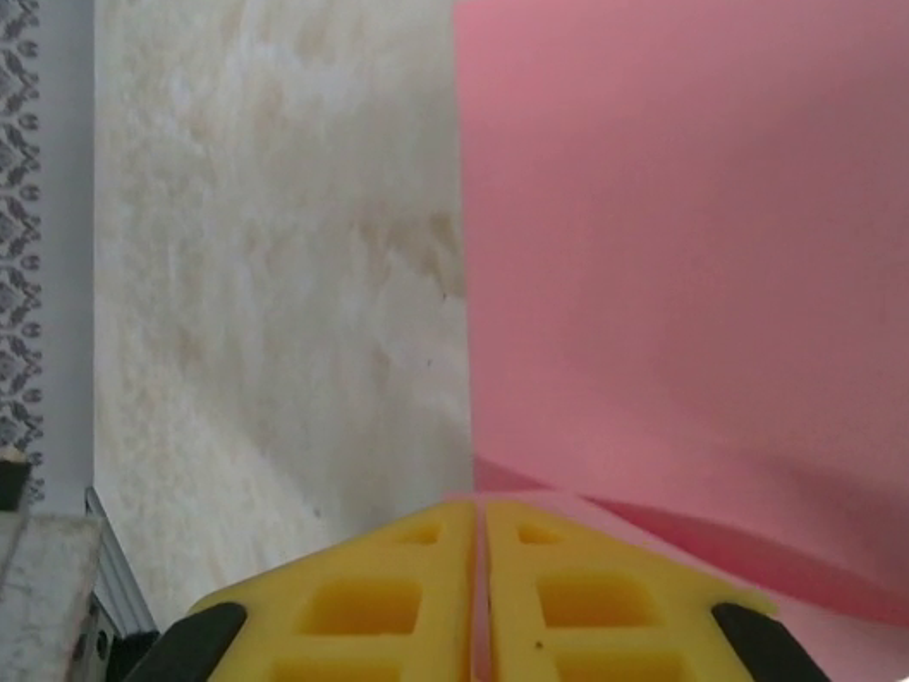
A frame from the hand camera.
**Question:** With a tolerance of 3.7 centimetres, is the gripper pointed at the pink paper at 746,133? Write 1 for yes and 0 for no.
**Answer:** 0

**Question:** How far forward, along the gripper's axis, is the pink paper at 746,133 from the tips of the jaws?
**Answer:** 0.034 metres

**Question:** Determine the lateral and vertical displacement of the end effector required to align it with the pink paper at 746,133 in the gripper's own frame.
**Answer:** 0.041 metres to the right; 0.047 metres up

